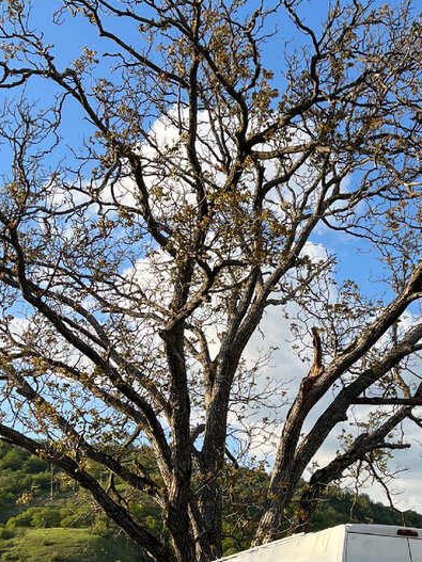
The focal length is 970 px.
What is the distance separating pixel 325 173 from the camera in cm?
1832

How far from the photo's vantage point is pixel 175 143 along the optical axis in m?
18.1

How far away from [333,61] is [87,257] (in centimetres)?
536

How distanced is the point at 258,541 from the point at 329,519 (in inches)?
319

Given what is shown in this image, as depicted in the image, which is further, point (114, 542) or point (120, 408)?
point (114, 542)

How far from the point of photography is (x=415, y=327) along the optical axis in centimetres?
1755

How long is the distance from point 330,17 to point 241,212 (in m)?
4.14

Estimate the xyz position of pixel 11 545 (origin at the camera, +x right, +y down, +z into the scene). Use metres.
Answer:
(-12.73, 16.90, 61.72)

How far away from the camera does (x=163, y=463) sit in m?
17.1

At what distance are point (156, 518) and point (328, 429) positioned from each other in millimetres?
4657

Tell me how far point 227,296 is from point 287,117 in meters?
3.48

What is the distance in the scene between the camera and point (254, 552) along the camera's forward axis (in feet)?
37.9

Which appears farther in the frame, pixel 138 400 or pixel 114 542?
pixel 114 542

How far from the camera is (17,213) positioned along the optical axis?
16.3m

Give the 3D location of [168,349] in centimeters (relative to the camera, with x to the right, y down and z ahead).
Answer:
(-73, 119, 1677)

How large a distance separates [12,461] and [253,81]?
2177 inches

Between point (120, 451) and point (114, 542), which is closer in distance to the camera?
point (120, 451)

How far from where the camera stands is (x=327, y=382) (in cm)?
1760

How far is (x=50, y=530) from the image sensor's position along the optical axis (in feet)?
212

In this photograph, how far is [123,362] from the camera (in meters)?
17.4

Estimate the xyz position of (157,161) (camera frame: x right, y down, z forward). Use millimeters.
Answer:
(-922, -2097, 17754)
